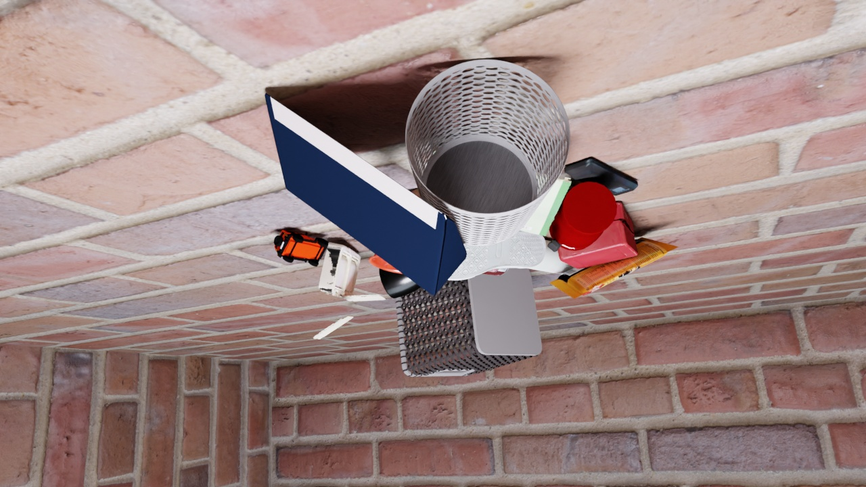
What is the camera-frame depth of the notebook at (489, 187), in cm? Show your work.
Opposite edges: (437, 158), (556, 212)
Physical size across the line of sight ~ 19.0 cm
Apparent size = sqrt((556 - 437)**2 + (212 - 158)**2) = 131 px
Focal length ~ 620 px
Distance = focal length * physical size / apparent size = 620 * 19.0 / 131 = 89.9 cm
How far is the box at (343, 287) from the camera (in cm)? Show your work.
Opposite edges: (330, 242), (330, 334)
Physical size across the line of sight ~ 17.9 cm
Apparent size = 334 - 242 = 92 px
Distance = focal length * physical size / apparent size = 620 * 17.9 / 92 = 120.6 cm
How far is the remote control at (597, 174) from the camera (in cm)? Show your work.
Opposite edges: (564, 167), (637, 184)
Physical size across the line of sight ~ 11.2 cm
Apparent size = sqrt((637 - 564)**2 + (184 - 167)**2) = 75 px
Distance = focal length * physical size / apparent size = 620 * 11.2 / 75 = 92.6 cm
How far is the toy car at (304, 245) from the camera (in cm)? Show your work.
Opposite edges: (273, 239), (322, 255)
Physical size across the line of sight ~ 9.3 cm
Apparent size = sqrt((322 - 273)**2 + (255 - 239)**2) = 52 px
Distance = focal length * physical size / apparent size = 620 * 9.3 / 52 = 110.9 cm
